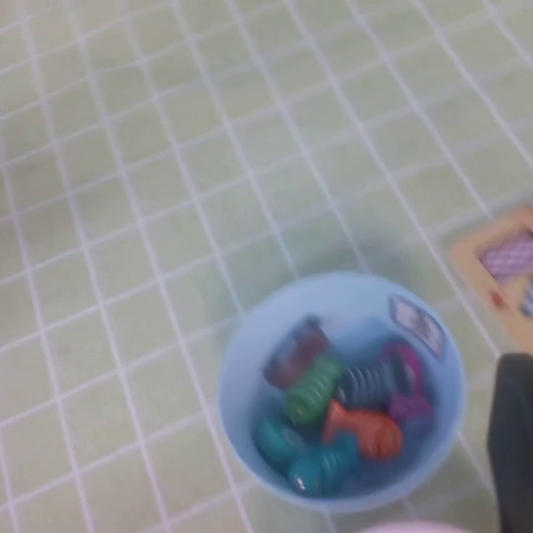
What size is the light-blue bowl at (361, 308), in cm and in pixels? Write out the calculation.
Actual size ≈ 12.3 cm
Opposite edges: (219, 392), (464, 392)
Size in the image = 464 - 219 = 245 px
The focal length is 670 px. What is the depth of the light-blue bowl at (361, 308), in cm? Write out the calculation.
Distance = focal length · actual size / size in the image = 670 · 12.3 / 245 = 33.6 cm
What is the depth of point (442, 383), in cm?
34.6
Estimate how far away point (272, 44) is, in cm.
52.5
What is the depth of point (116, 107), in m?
0.524
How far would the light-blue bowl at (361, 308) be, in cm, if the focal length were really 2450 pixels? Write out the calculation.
Distance = focal length · actual size / size in the image = 2450 · 12.3 / 245 = 123.0 cm
